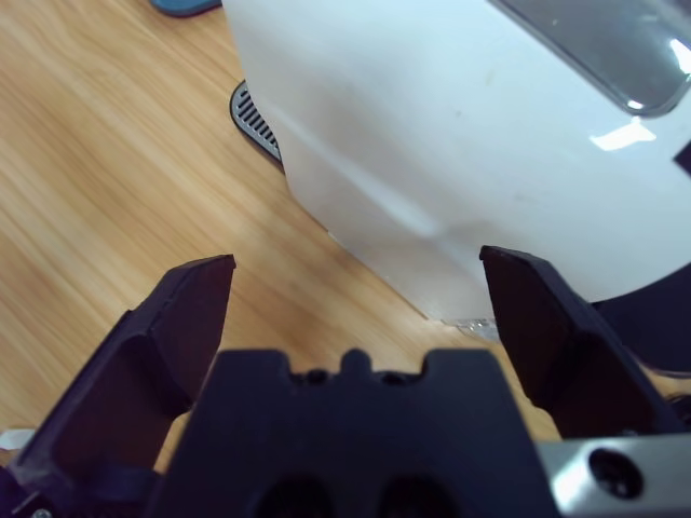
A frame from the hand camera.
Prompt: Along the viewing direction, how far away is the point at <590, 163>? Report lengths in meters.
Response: 0.093 meters.

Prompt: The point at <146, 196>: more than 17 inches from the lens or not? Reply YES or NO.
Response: NO.

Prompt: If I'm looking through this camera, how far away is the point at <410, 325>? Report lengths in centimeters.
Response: 29.1 centimeters.

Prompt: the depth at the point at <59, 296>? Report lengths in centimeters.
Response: 26.4 centimeters.

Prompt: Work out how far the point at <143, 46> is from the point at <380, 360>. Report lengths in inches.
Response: 14.8 inches.

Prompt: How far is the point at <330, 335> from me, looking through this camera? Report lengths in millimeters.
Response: 282 millimeters.

